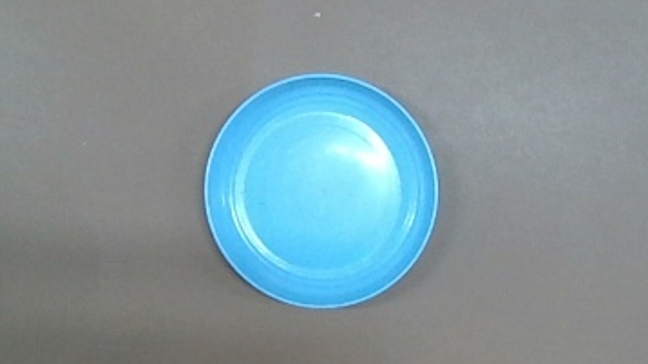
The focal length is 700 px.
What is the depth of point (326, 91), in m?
0.595
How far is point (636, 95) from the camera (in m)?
0.605
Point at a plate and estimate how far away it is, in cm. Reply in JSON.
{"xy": [324, 191], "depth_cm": 60.7}
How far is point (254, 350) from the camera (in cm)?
63.4
